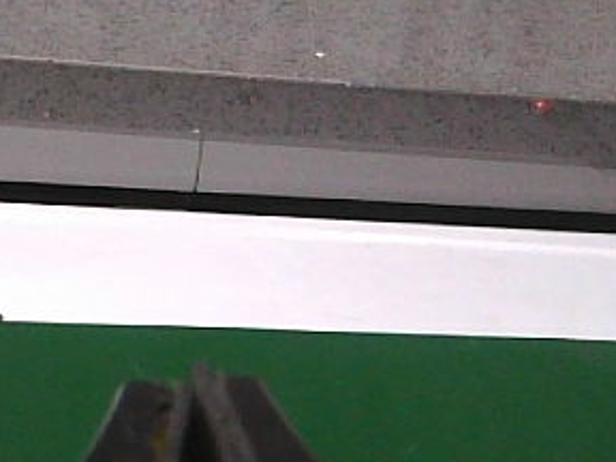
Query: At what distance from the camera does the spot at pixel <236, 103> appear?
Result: ~58.1cm
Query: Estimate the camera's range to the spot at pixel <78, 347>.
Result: ~41.6cm
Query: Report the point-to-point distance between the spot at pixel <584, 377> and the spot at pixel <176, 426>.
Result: ~37.6cm
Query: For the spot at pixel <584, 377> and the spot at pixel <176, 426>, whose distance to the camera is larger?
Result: the spot at pixel <584, 377>
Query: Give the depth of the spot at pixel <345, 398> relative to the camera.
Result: ~42.1cm
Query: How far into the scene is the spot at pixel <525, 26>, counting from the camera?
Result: ~68.3cm
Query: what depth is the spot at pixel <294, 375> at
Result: ~42.6cm
